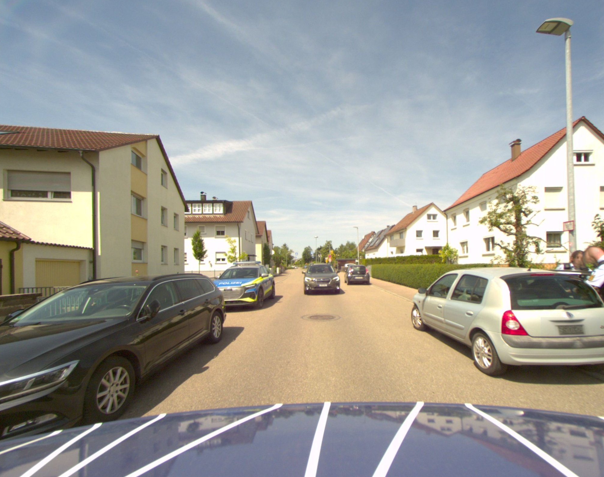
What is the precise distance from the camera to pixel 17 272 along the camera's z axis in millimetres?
9750

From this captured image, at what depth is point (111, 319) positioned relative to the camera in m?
4.68

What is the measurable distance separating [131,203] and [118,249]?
10.9 feet

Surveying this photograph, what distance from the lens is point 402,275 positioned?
1669cm

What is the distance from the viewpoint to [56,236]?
13.1 meters

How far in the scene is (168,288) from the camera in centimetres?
467

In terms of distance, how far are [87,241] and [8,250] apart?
12.0 feet

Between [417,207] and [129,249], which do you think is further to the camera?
[417,207]

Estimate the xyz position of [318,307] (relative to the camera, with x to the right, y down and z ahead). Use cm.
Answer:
(68, 262, 1014)

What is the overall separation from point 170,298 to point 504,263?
30.9ft

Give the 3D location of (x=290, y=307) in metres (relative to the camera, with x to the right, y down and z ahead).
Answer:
(-0.37, 2.67, 10.37)

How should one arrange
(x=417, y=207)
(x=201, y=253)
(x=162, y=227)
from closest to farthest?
(x=162, y=227)
(x=201, y=253)
(x=417, y=207)

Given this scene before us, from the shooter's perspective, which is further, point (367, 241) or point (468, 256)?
point (367, 241)

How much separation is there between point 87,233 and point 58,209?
4.91 ft

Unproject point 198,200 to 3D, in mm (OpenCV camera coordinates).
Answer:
(-11318, -4016, 32475)

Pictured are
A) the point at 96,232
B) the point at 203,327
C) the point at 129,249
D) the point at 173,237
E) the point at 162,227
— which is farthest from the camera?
the point at 173,237

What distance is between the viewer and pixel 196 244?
2749cm

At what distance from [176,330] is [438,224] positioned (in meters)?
42.2

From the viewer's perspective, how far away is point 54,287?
11411 mm

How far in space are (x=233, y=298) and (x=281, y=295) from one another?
231 inches

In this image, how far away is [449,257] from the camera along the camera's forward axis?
1054 inches

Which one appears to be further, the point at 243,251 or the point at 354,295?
the point at 243,251

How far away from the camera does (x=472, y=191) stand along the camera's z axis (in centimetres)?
2598
